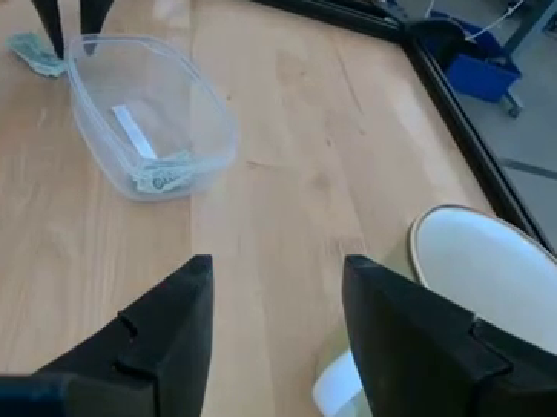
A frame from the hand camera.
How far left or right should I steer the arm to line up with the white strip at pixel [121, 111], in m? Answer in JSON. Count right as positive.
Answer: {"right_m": -0.096}
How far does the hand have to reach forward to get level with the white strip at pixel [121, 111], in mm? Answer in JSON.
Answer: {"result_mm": 299}
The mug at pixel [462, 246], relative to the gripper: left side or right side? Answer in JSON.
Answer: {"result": "right"}
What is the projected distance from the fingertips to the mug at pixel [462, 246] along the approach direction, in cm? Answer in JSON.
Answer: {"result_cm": 11.1}
